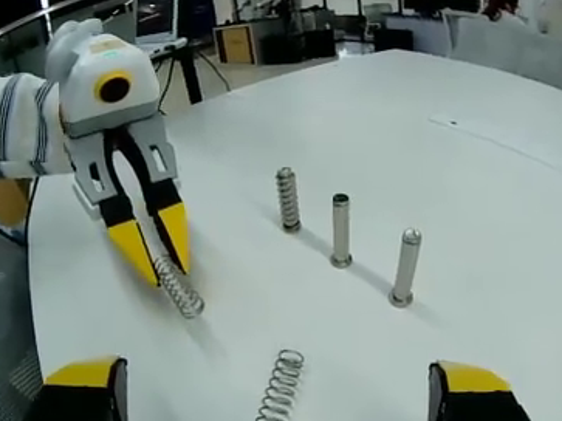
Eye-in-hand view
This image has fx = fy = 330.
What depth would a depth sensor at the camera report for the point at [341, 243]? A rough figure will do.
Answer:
Roughly 9 inches.
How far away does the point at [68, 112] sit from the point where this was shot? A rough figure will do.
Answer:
Roughly 7 inches.
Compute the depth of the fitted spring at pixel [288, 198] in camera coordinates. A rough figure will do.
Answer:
Roughly 11 inches.
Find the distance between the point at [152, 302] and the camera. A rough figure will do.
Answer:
Roughly 9 inches.
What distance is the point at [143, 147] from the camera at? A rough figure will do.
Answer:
Roughly 9 inches.
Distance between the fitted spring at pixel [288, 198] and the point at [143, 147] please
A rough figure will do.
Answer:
Roughly 5 inches.
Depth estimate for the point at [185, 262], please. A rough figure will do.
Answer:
Roughly 8 inches.
